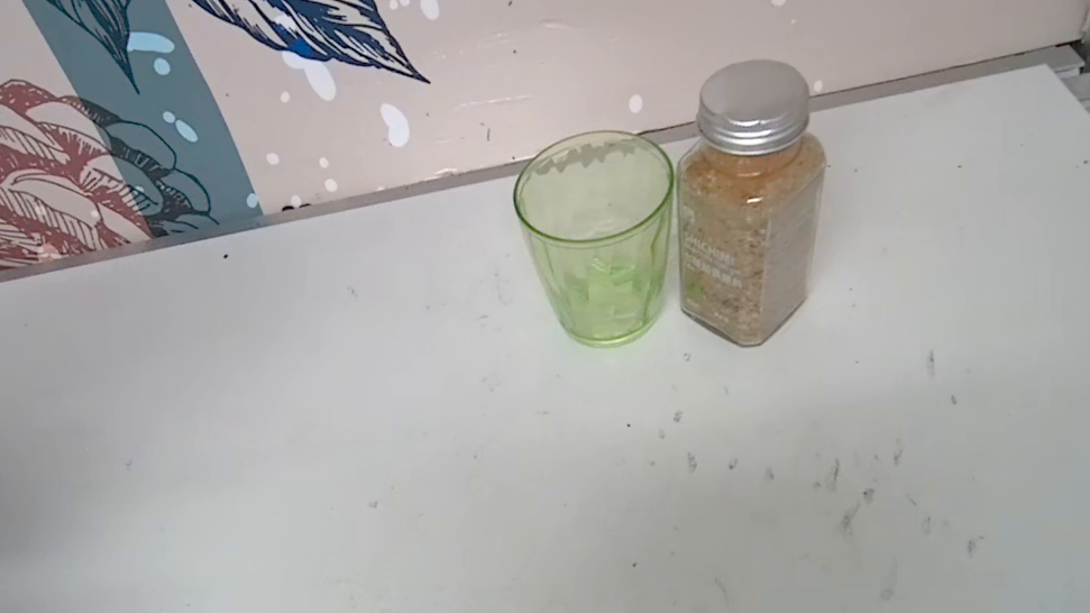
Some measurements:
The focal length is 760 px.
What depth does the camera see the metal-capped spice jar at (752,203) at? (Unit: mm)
310 millimeters

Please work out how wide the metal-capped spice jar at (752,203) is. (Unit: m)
0.060 meters

